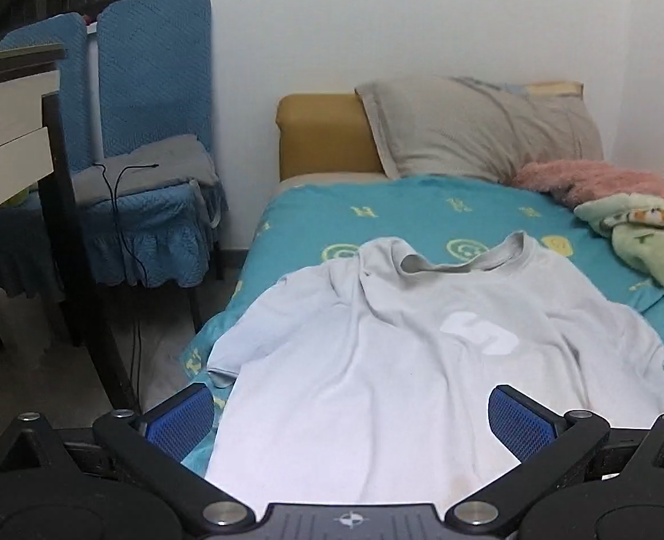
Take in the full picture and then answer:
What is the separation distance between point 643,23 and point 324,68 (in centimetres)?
104.2

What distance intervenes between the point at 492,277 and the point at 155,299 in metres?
1.01

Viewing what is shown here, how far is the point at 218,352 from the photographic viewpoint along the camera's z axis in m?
0.44

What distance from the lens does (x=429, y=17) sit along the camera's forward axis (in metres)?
1.03

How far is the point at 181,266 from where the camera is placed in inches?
36.69

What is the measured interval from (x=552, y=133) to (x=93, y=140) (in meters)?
1.34

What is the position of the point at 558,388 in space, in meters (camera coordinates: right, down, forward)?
(0.222, 0.115, 0.368)

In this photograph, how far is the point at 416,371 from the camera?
39.4 cm

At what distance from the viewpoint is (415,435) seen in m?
0.33

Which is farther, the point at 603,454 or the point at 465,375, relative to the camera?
the point at 465,375

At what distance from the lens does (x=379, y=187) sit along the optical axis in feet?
2.98

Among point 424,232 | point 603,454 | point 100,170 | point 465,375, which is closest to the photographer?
point 603,454

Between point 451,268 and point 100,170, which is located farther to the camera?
point 100,170

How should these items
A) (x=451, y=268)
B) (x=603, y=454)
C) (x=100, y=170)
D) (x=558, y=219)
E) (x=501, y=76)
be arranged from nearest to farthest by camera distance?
(x=603, y=454)
(x=451, y=268)
(x=558, y=219)
(x=100, y=170)
(x=501, y=76)

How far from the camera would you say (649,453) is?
65 millimetres

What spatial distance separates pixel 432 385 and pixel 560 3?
125.8 cm

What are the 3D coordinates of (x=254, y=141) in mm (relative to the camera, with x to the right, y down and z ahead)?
(-231, -377, 1210)

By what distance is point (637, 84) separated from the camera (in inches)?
40.30

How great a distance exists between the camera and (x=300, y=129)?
3.460ft

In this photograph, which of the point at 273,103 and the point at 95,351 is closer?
the point at 95,351

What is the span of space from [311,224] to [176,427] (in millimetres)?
653

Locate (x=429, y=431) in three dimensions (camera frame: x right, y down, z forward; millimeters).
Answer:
(80, 133, 330)

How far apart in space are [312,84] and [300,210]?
520mm
